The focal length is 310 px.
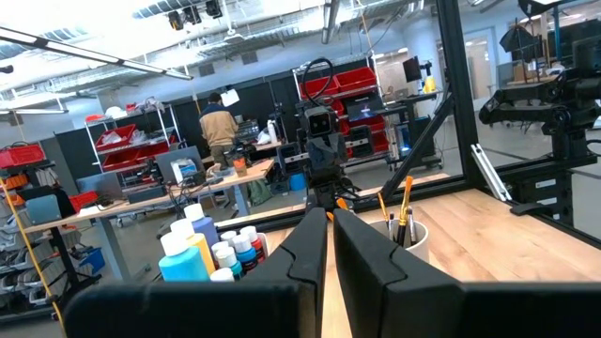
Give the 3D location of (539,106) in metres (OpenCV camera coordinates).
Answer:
(0.595, -0.164, 0.756)

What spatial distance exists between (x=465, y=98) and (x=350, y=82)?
13.131ft

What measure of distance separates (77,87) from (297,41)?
3472 mm

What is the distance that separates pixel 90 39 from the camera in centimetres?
370.0

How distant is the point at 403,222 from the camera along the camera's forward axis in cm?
35.4

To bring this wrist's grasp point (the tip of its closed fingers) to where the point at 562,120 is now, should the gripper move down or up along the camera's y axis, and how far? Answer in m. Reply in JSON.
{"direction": "up", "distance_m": 0.138}

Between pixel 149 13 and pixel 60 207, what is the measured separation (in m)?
2.69

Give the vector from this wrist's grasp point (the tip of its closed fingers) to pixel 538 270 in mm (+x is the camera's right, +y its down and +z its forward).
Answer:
(304, 113, 291)

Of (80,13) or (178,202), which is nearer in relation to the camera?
(178,202)

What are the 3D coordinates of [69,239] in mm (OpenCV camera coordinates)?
(-2109, 617, 2722)

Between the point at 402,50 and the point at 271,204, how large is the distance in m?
3.00

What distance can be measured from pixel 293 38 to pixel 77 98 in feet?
11.50

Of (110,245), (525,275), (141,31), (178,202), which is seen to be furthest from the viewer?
(141,31)

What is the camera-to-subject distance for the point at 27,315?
2381 mm

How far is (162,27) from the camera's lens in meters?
4.14

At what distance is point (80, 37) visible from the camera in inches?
140.11

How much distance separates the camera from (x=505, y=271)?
1.361 ft

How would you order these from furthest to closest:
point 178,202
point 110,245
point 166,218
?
point 166,218 → point 110,245 → point 178,202

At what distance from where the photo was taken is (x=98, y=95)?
4782 mm

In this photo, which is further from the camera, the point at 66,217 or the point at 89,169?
the point at 89,169

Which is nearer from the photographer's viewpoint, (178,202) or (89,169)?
(178,202)

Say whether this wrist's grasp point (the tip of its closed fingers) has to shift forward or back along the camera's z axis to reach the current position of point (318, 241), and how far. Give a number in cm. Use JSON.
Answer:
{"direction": "back", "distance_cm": 3.2}

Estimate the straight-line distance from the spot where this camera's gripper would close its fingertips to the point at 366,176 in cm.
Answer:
407.0

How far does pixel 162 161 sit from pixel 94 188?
0.68 metres

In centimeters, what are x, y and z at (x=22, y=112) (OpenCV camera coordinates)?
(-419.3, -88.9, 449.3)

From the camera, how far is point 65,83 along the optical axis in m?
4.58

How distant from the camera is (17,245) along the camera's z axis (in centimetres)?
226.7
